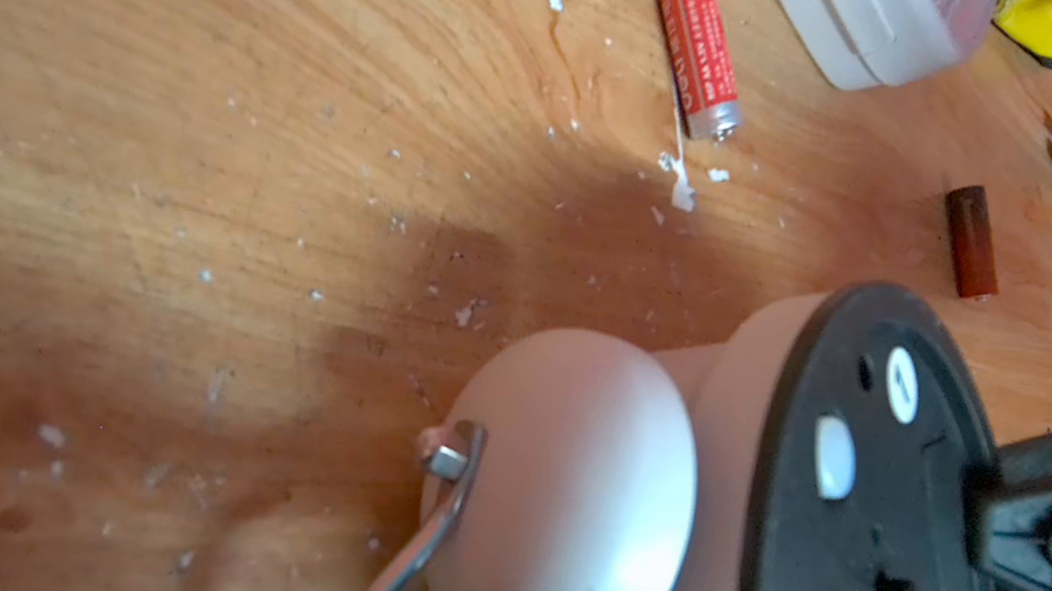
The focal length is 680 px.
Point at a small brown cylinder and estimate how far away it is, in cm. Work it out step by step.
Pixel: (971, 244)
Opposite edges: (964, 188), (978, 298)
Size in pixels = √((978 − 964)² + (298 − 188)²) = 111 px
Actual size ≈ 4.8 cm
Depth = focal length × actual size ÷ size in pixels = 680 × 4.8 ÷ 111 = 29.4 cm
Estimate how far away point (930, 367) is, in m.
0.137
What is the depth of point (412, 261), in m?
0.124
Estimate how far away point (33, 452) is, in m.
0.085
